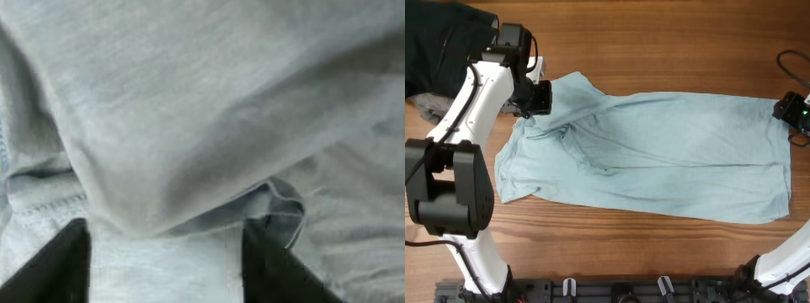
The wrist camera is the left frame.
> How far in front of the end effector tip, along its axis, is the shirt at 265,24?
3.0 inches
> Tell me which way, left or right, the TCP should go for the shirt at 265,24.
Right
